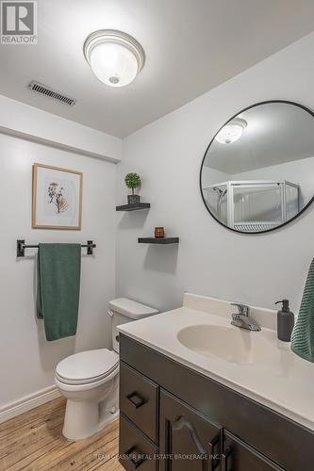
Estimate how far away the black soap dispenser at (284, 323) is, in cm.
100.5
